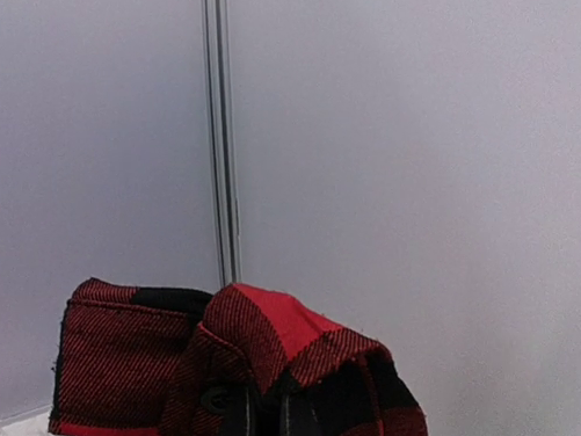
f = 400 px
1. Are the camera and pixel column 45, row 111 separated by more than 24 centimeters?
yes
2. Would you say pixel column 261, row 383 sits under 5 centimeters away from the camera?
no
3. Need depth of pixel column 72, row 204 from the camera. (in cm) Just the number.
52.6
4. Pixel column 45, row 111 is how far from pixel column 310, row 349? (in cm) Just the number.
53.8
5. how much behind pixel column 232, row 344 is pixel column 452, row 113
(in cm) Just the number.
26.6
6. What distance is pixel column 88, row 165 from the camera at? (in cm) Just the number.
53.0
